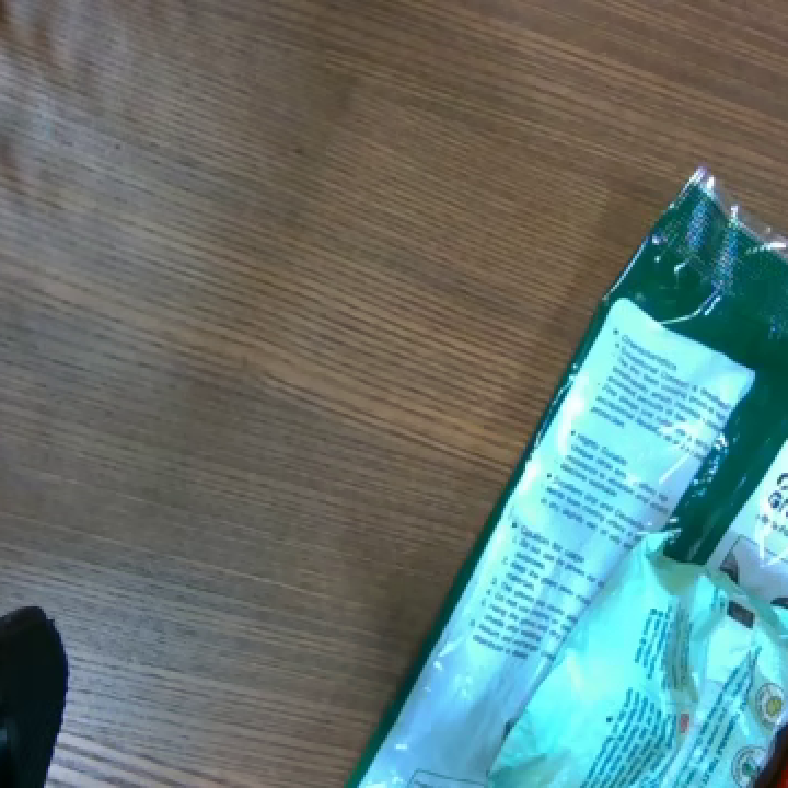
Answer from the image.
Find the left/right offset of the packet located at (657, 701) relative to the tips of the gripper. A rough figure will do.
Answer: 5 cm to the right
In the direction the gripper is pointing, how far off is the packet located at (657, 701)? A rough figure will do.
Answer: 7 cm
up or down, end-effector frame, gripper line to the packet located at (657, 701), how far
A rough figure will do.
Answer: 9 cm down
